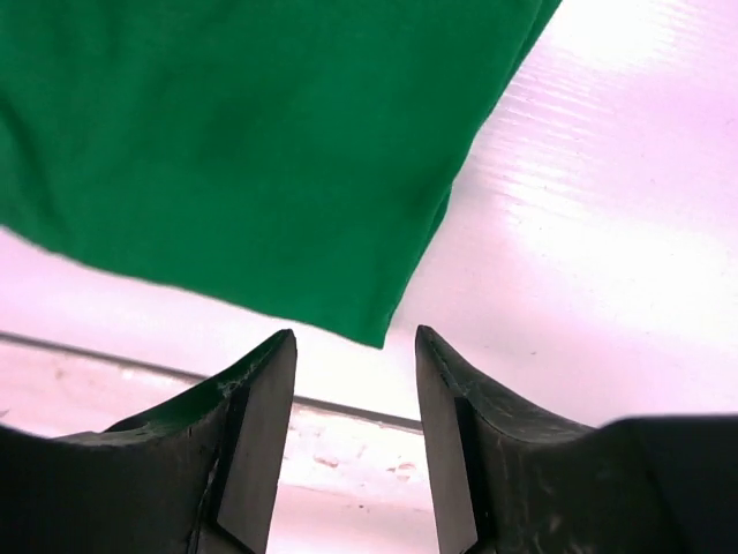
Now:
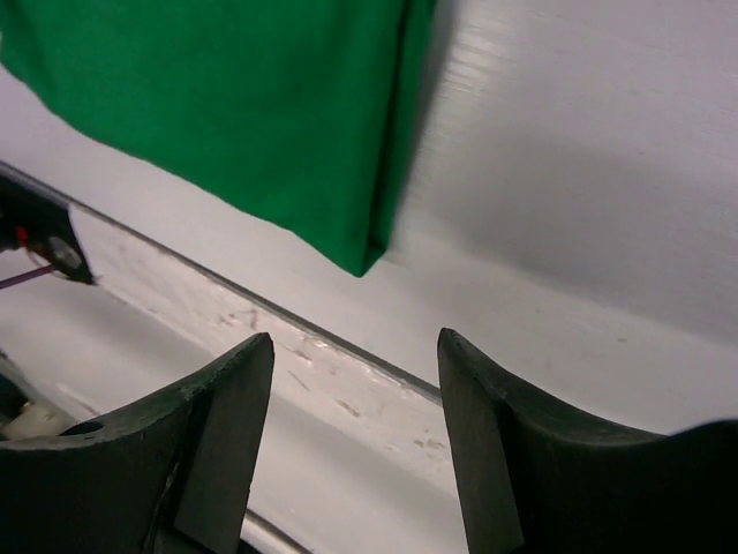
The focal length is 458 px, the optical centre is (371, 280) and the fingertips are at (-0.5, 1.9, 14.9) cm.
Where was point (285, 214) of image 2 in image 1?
[314, 312]
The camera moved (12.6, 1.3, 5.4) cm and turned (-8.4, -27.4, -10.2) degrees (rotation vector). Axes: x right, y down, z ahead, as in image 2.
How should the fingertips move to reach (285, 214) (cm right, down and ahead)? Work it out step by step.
Match in image 1: (314, 312)
Lens distortion: small
With the camera's turn undone = (314, 312) rotated by (8.4, 27.4, 10.2) degrees = (541, 253)
Parallax in x = 541 - 285 = 256 px
Pixels from centre = 541 - 371 = 170 px
Depth = (focal length * move right - pixels from centre * move ahead) / parallax = (458 * 12.6 - 170 * 5.4) / 256 = (5770.8 - 918) / 256 = 4852.8 / 256 = 19.0 cm
Right of the camera = (x - centre x) * depth / focal length = (285 - 371) * 19.0 / 458 = -3.6 cm
Down from the camera = (y - centre y) * depth / focal length = (214 - 280) * 19.0 / 458 = -2.7 cm
From the fingertips = (right, down, depth) - fingertips = (-3.6, -2.7, 19.0) - (-0.5, 1.9, 14.9) = (-3.1, -4.6, 4.1) cm
If I closed now, would that point be between the fingertips? no
